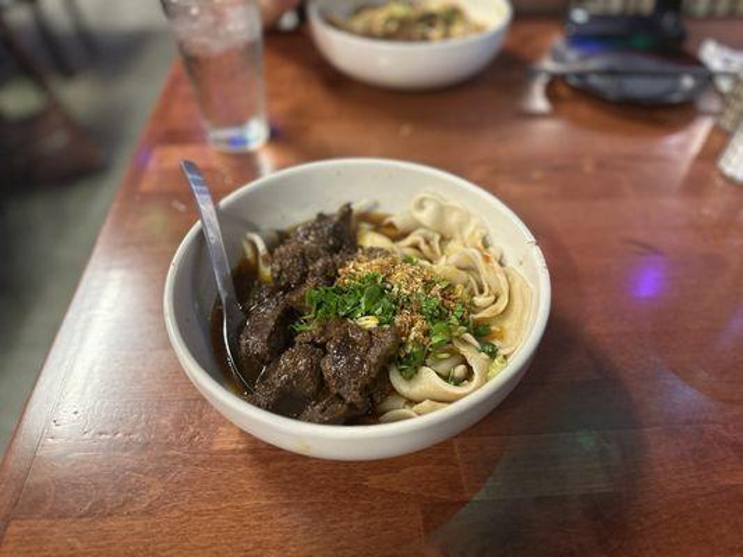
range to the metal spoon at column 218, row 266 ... 43cm
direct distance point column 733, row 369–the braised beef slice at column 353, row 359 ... 22cm
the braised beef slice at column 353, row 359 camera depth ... 40cm
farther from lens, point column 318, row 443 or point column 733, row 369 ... Point column 733, row 369
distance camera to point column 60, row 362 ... 44cm
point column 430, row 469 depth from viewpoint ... 39cm
